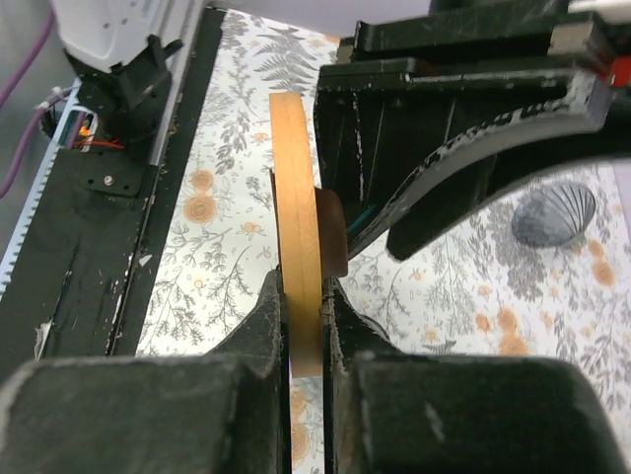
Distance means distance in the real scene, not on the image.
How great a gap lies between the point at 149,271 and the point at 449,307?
380mm

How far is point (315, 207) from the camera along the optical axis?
0.115 metres

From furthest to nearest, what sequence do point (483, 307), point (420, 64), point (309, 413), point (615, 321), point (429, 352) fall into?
point (615, 321), point (483, 307), point (429, 352), point (420, 64), point (309, 413)

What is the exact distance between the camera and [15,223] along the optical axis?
427 millimetres

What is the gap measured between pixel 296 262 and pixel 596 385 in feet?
1.952

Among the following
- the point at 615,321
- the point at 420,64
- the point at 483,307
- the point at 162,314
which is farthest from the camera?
the point at 615,321

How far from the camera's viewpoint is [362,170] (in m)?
0.165

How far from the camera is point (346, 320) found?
98 millimetres

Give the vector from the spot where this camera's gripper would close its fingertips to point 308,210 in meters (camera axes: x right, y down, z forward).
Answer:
(0.000, -0.026, -0.035)

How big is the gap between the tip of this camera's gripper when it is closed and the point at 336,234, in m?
0.022

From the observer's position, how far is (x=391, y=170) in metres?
0.153

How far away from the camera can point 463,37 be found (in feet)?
0.401

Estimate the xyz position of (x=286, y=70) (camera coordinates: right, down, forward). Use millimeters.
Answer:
(-42, -259, 594)

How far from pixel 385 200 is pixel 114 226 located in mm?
393

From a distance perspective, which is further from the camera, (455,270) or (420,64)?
(455,270)

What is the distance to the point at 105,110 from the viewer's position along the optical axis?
1.315ft

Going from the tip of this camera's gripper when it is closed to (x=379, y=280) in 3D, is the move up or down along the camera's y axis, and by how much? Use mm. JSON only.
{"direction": "down", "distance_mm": 38}

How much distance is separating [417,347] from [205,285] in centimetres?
27.1

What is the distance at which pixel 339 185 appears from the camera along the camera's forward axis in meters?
0.174

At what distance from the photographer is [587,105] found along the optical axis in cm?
9.3

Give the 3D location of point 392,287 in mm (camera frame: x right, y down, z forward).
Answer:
(103, 64, 505)

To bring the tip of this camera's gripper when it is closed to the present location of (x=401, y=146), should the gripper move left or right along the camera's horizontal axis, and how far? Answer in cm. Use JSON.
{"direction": "right", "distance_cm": 3.6}

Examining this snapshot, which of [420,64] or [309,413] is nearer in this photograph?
[309,413]

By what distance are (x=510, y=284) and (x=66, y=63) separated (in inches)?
26.76

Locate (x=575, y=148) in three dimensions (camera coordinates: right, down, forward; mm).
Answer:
(99, -34, 145)

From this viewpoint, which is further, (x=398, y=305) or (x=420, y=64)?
(x=398, y=305)

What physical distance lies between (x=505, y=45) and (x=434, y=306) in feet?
1.414
